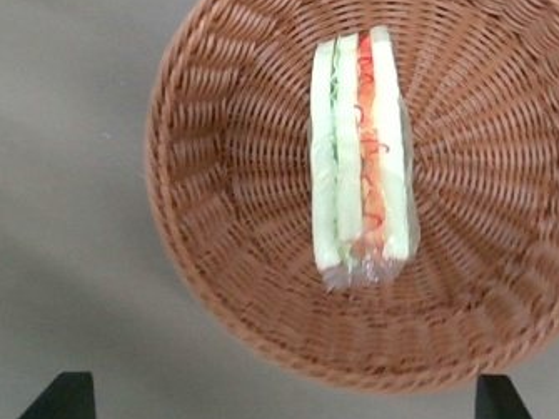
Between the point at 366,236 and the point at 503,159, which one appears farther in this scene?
the point at 503,159

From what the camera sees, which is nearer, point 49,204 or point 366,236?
point 366,236

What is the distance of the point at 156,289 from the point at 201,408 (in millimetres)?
99

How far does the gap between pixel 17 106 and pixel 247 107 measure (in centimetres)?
16.5

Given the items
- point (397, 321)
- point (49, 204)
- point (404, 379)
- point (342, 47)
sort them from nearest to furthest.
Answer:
point (342, 47) < point (404, 379) < point (397, 321) < point (49, 204)

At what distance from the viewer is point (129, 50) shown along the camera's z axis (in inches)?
17.32

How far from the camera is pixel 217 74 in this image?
1.333 ft

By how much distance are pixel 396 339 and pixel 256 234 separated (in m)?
0.12

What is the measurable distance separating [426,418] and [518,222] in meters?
0.17

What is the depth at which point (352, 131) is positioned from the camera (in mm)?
342

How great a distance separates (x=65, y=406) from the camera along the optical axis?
13.9cm

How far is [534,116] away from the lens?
0.39 meters

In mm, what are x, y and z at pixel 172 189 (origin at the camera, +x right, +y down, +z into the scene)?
(-66, -13, 411)

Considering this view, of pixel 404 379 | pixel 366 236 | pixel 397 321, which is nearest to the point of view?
pixel 366 236

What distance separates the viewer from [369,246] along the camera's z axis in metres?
0.32

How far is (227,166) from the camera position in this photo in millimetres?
441

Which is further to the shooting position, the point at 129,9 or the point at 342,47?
the point at 129,9

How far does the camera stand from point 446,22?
38.7cm

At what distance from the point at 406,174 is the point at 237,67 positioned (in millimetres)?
144

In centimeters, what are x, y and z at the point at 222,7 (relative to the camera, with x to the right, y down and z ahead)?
(-3.2, -11.5, 36.7)

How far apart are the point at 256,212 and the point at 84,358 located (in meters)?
0.18

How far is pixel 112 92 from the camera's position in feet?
1.48

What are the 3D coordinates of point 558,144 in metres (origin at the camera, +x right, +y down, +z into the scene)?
(0.177, -0.041, 0.396)
